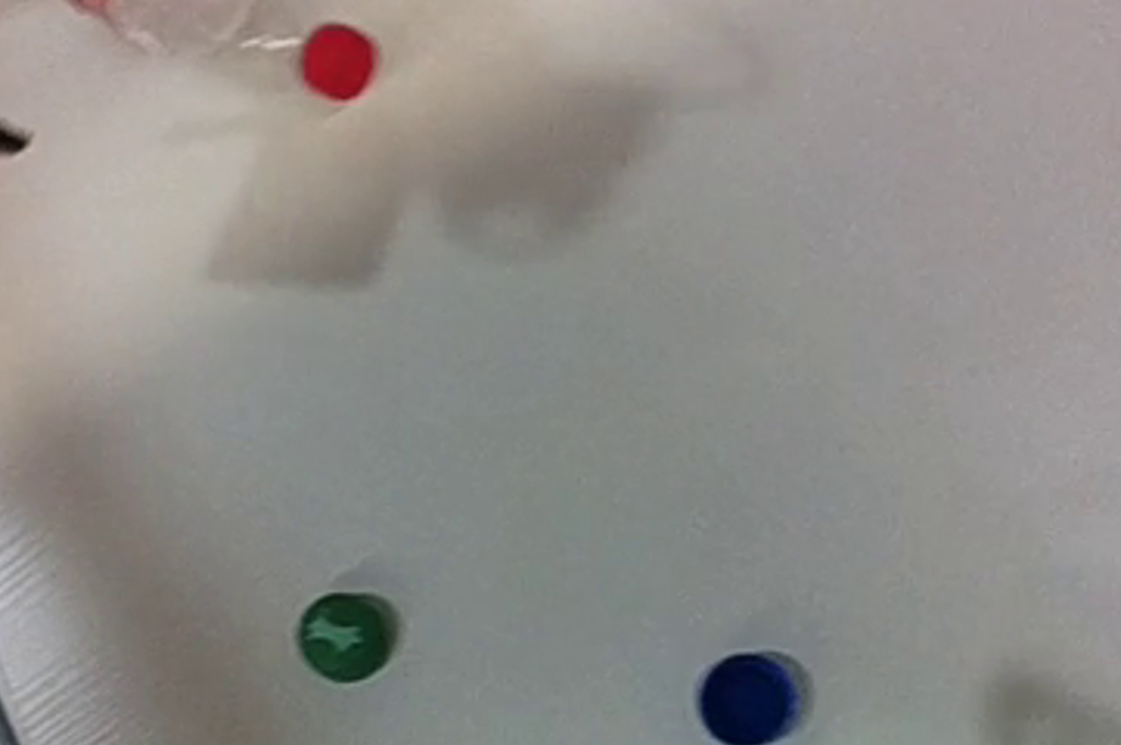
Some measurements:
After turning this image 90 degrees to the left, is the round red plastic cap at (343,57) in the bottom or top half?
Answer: bottom
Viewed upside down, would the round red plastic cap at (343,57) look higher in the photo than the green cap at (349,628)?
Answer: no
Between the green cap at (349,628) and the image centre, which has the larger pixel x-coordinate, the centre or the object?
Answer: the centre
